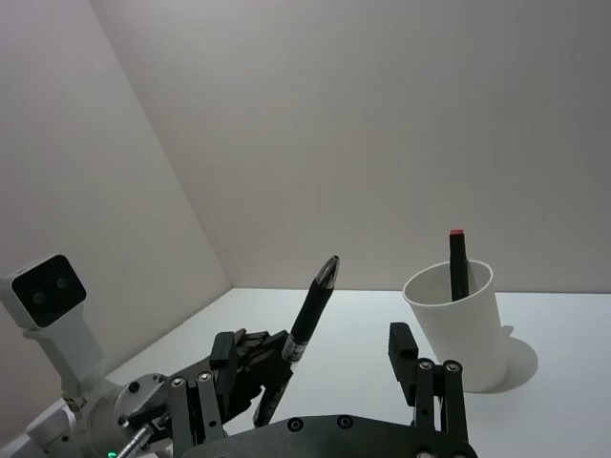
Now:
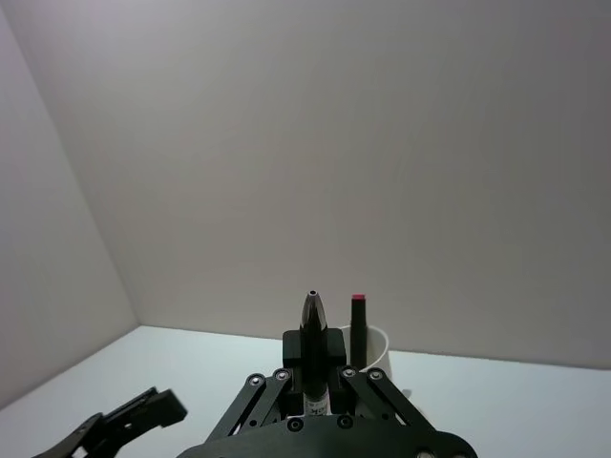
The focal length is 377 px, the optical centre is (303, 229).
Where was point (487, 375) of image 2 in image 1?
[598, 309]
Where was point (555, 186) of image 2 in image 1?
out of view
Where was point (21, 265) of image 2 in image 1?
[130, 236]
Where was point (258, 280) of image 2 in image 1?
[343, 234]
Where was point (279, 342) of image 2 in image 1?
[367, 293]
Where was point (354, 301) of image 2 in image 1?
[452, 236]
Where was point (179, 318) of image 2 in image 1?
[268, 278]
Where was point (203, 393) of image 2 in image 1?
hidden
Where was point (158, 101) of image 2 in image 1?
[236, 70]
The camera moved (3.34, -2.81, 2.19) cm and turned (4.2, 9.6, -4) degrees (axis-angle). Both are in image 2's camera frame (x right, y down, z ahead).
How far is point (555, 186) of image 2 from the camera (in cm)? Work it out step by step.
In image 1: out of view, so can't triangulate
Estimated depth ~ 34.7 cm
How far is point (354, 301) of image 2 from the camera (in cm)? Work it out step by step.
In image 1: (452, 236)
Lens distortion: small
Corrected for the turn = (452, 236) rotated by (-4.2, -9.6, 4) degrees = (382, 271)
Shift in y = 271 - 301 = -30 px
Pixels from centre = 271 - 229 = 42 px
Depth = (focal length * move down - pixels from centre * move ahead) / shift = (377 * (-2.81) - 42 * 2.19) / (-30) = (-1059.37 - 91.98) / (-30) = -1151.35 / (-30) = 38.4 cm
